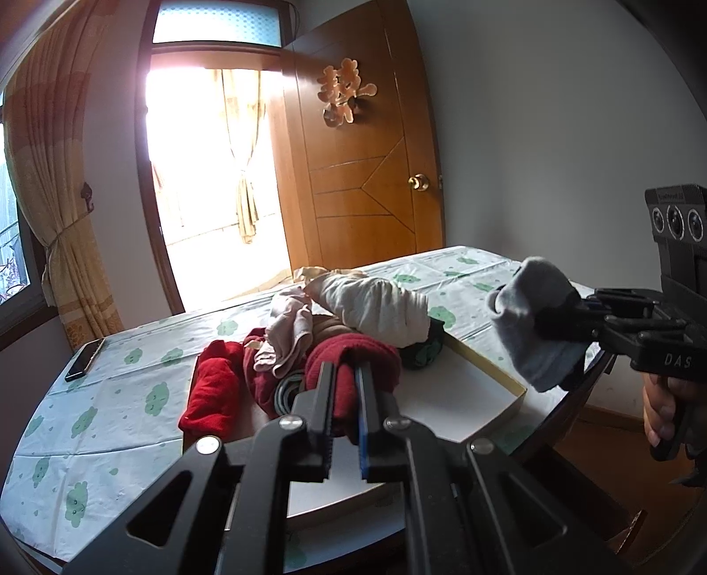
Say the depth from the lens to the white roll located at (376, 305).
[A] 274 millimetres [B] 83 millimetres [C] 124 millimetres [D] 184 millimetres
[A] 274 millimetres
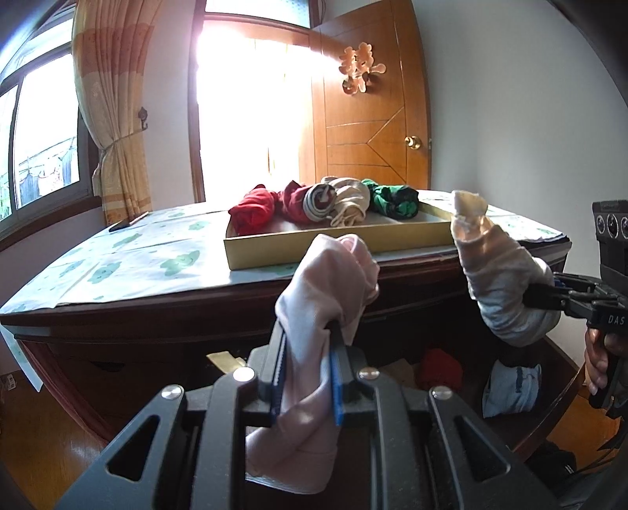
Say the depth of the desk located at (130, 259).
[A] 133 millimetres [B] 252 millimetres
[B] 252 millimetres
